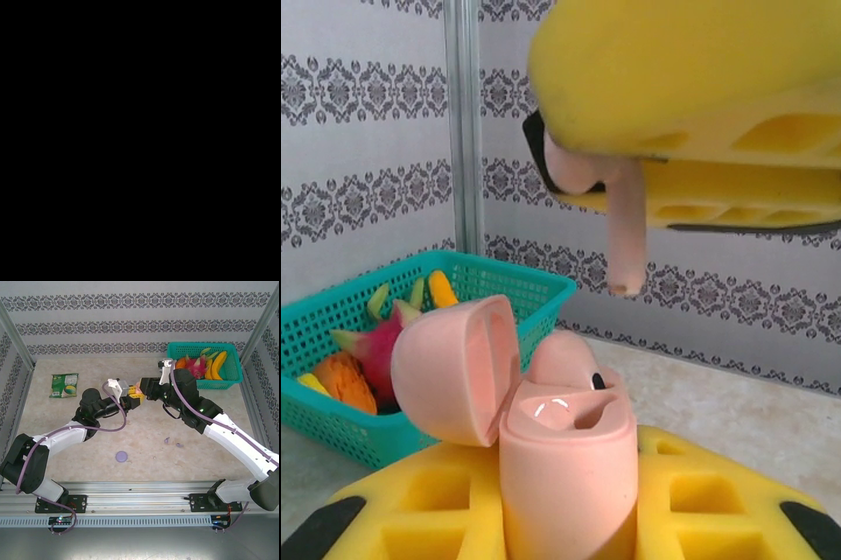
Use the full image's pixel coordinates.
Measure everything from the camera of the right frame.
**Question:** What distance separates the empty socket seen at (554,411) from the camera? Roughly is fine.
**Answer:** ~70 millimetres.

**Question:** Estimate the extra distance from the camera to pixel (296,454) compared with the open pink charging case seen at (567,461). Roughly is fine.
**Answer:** ~403 millimetres.

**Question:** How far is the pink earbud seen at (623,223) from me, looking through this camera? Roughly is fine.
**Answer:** ~70 millimetres.

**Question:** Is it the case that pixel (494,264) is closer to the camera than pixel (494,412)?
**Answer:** No.

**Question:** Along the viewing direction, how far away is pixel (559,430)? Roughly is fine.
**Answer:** ~62 millimetres.

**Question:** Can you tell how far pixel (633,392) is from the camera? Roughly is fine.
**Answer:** ~572 millimetres.

